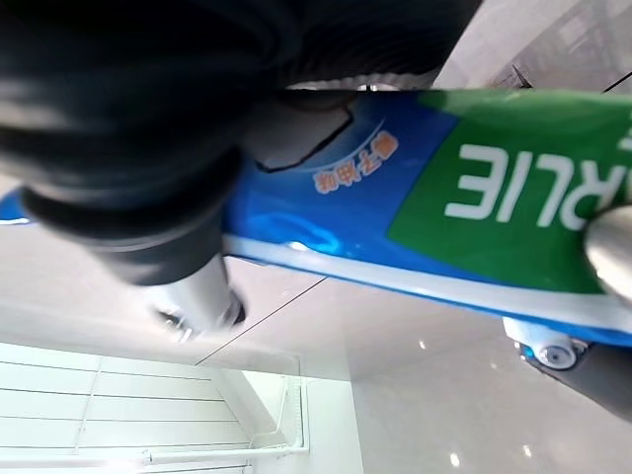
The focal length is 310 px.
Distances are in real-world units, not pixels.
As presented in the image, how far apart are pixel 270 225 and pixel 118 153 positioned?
0.234ft

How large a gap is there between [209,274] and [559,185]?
109 millimetres

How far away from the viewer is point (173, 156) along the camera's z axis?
0.202 ft

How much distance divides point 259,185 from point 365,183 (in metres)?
0.039

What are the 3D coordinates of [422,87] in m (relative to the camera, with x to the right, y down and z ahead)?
(0.043, -0.058, 0.110)

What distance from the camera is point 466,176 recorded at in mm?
96

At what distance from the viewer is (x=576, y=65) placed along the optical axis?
513 mm

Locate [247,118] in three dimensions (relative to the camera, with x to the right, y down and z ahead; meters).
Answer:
(-0.012, -0.031, 0.072)

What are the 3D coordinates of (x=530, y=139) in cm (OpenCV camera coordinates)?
(6.2, -3.0, 8.5)

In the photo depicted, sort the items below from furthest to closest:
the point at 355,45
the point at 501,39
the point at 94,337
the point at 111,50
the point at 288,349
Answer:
1. the point at 288,349
2. the point at 94,337
3. the point at 501,39
4. the point at 355,45
5. the point at 111,50

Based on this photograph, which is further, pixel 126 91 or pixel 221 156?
pixel 221 156

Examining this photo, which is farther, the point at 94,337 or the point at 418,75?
the point at 94,337

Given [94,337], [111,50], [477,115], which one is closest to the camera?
[111,50]

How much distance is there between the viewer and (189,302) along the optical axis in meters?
0.113

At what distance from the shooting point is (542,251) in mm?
99

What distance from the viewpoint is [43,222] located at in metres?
0.067

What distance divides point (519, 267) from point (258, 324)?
43.25 inches

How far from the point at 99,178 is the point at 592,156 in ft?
0.381

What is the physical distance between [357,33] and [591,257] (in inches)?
3.42

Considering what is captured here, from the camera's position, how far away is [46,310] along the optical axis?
970 millimetres

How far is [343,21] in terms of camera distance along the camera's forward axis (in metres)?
0.062

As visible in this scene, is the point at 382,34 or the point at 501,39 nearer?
the point at 382,34

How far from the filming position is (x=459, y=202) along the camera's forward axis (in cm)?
10.0
